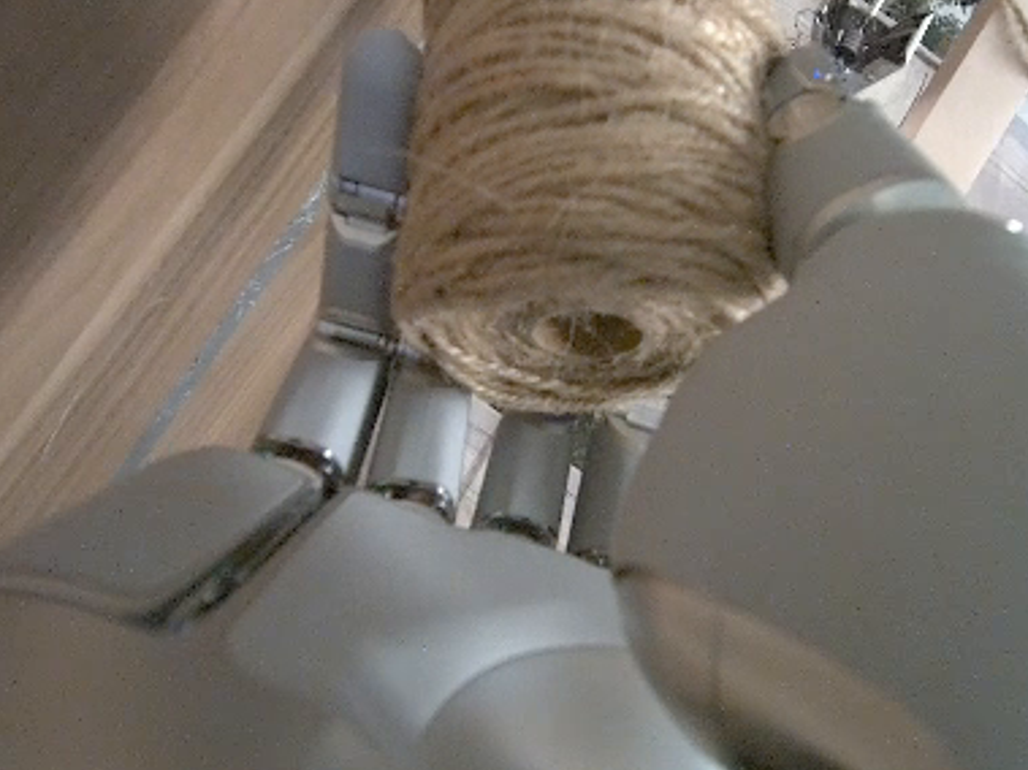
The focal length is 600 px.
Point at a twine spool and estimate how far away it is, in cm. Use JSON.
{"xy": [587, 242], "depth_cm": 8.7}
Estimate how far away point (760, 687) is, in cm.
4.8
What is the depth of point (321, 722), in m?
0.053
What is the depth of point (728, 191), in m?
0.091
